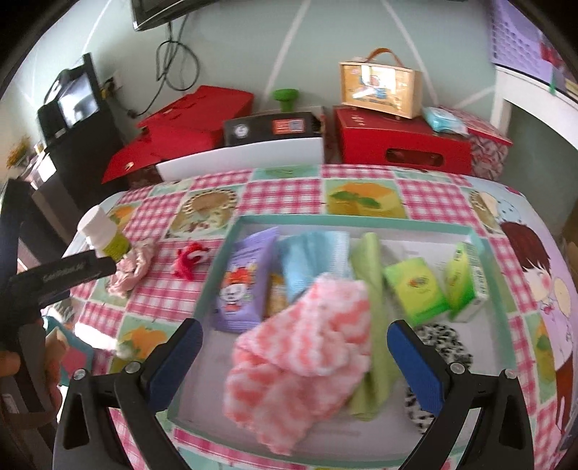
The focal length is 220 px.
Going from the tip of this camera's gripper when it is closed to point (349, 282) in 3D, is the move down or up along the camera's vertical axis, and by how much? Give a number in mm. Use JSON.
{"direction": "up", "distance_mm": 19}

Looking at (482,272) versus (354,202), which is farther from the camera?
(354,202)

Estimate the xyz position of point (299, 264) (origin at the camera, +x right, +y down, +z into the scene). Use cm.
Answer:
(0.6, 0.9, 19.3)

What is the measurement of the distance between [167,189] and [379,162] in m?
0.45

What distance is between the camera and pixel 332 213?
284mm

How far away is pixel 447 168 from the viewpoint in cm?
39.3

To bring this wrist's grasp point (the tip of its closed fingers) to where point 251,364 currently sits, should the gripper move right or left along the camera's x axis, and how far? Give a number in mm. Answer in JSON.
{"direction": "left", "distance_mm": 31}

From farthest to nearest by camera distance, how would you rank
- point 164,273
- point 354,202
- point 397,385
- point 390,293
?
point 354,202 > point 164,273 > point 390,293 > point 397,385

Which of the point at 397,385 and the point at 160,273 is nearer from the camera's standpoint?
the point at 397,385

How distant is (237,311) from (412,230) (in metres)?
0.20

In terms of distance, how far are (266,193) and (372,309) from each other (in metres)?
0.24

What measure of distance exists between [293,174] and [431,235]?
0.23 m

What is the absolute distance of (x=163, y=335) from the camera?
0.20m

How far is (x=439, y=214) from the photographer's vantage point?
26.2cm

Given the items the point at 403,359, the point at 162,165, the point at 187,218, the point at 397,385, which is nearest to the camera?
the point at 403,359

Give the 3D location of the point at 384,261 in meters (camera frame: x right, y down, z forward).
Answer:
(0.097, 0.008, 0.222)

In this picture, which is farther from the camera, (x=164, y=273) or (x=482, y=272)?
(x=164, y=273)

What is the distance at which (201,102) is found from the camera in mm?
465

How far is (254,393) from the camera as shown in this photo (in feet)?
0.39

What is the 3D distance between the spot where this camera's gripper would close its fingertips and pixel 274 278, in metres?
0.08

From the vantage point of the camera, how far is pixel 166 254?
28.0 centimetres

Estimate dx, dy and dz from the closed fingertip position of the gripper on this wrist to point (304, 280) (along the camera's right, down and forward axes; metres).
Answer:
(0.008, -0.016, 0.047)

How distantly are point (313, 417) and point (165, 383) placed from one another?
0.333 feet

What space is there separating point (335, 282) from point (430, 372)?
8.4 cm

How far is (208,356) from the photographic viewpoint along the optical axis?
0.18 meters

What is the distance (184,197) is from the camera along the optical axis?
1.184 ft

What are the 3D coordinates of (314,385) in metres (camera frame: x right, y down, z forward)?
(0.014, 0.083, 0.123)
